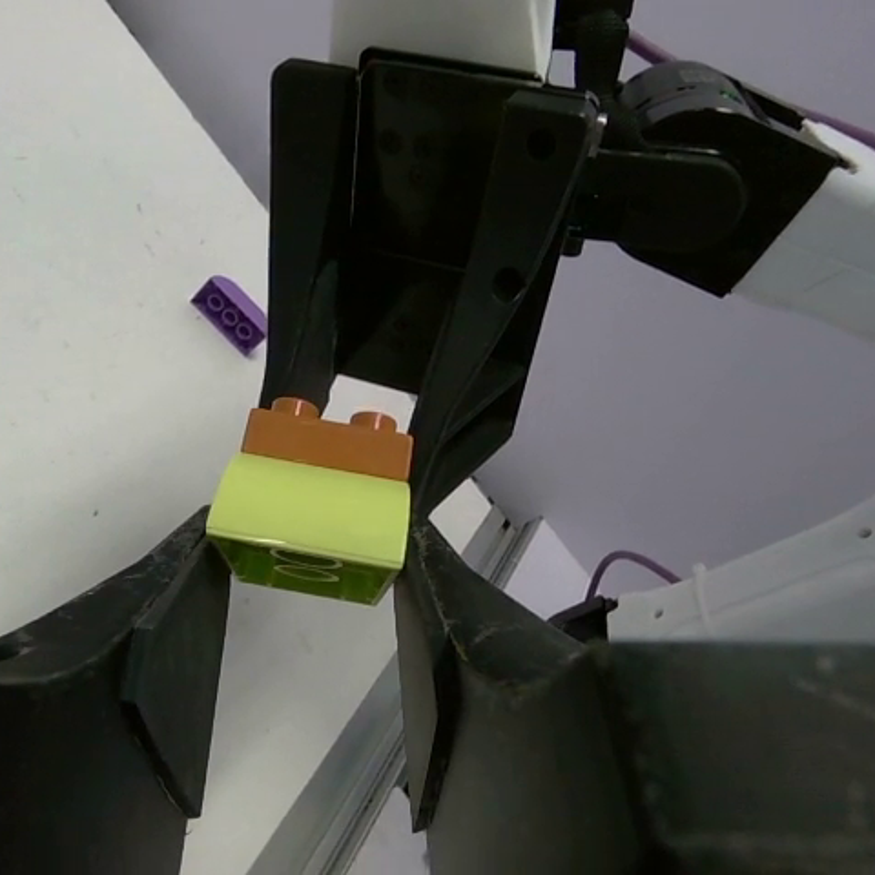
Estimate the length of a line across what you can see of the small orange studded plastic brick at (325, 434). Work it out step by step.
Actual size: about 3.2 cm
Endpoints: (248, 421), (410, 450)
Size in the image = sqrt((410 - 248)^2 + (450 - 421)^2) = 165 px
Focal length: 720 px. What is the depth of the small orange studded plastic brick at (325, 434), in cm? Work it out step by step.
Depth = focal length * actual size / size in the image = 720 * 3.2 / 165 = 14.0 cm
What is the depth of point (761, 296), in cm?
26.8
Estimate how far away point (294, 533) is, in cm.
12.5
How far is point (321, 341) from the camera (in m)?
0.206
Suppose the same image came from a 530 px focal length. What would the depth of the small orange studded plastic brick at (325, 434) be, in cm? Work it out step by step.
Depth = focal length * actual size / size in the image = 530 * 3.2 / 165 = 10.3 cm
